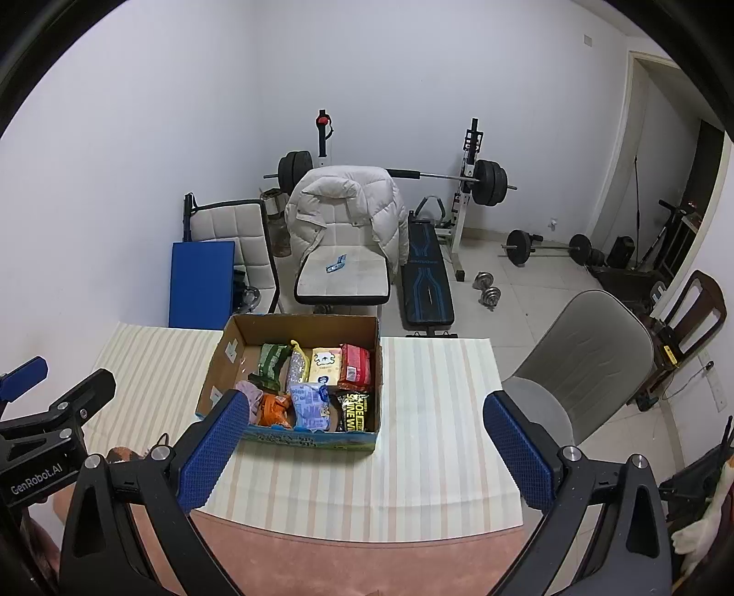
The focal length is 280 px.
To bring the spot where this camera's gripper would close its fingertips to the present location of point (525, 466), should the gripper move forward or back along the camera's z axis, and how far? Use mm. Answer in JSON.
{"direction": "back", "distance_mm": 55}

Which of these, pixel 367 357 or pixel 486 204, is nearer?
pixel 367 357

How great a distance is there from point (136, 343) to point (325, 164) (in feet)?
5.390

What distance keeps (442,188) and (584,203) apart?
1.477 meters

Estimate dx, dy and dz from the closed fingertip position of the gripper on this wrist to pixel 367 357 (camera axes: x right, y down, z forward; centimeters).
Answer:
(0.5, 6.8, 49.3)

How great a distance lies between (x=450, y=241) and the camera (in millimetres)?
2217

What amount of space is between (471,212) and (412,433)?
2.177 m

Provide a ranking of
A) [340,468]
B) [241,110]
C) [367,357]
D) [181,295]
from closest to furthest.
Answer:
[340,468] < [367,357] < [181,295] < [241,110]

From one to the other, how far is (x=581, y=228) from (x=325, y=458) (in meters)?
3.008

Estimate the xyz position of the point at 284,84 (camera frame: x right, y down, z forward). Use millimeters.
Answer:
(-585, -1639, 1513)

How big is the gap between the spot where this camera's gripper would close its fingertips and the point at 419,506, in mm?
464

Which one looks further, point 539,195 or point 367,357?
point 539,195

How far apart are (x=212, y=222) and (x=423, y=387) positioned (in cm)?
113.3

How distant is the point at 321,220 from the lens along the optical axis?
1.441 meters

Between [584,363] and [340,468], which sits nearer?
[340,468]

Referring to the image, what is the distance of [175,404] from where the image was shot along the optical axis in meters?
0.563

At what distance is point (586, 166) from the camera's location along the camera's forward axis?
169.6 centimetres

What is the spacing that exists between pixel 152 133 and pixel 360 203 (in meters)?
1.060

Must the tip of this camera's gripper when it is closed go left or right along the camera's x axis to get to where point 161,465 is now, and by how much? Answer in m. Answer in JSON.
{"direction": "left", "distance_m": 0.063}

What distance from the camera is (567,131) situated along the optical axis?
152.7 centimetres

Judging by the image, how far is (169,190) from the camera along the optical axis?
0.937 m

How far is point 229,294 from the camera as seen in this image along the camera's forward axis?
1.119 meters

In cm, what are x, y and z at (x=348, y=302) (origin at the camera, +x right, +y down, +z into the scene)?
(-7.3, -3.5, 130.6)

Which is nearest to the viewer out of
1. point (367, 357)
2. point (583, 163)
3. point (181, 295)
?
point (367, 357)

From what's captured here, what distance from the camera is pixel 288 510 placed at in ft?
1.405

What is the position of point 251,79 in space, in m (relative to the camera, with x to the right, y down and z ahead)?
(-0.777, -1.574, 1.339)

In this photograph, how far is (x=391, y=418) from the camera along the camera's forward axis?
1.874 ft
